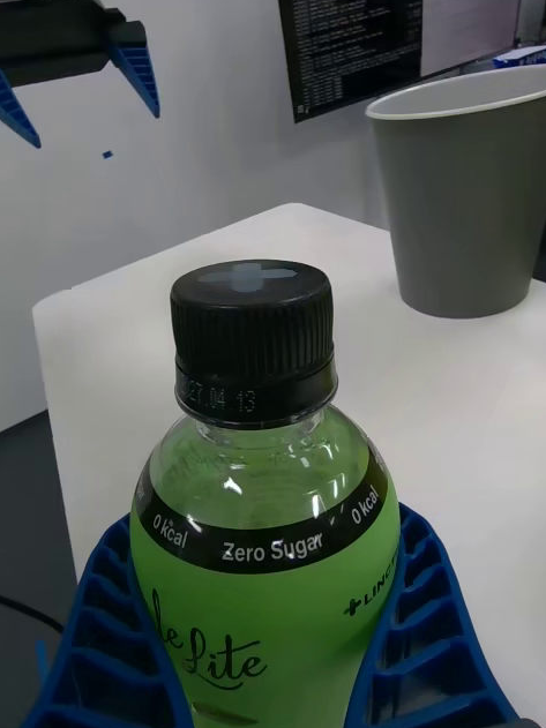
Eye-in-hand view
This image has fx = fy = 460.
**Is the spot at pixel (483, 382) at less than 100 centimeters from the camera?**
yes

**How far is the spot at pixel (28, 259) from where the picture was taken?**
The spot at pixel (28, 259) lies at roughly 159.0 centimeters from the camera.

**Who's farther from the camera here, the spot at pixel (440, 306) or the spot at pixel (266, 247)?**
Comparing the spot at pixel (266, 247) and the spot at pixel (440, 306), the more distant object is the spot at pixel (266, 247).

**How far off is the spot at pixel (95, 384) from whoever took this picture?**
Seen from the camera, the spot at pixel (95, 384) lies at a depth of 58.7 centimeters.

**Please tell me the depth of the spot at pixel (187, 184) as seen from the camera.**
From the look of it, the spot at pixel (187, 184) is 176.1 centimeters from the camera.

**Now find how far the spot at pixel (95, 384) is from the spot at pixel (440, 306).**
The distance separating the spot at pixel (440, 306) and the spot at pixel (95, 384) is roughly 44.3 centimeters.

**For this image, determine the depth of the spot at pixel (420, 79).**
The distance between the lens and the spot at pixel (420, 79) is 170.9 centimeters.

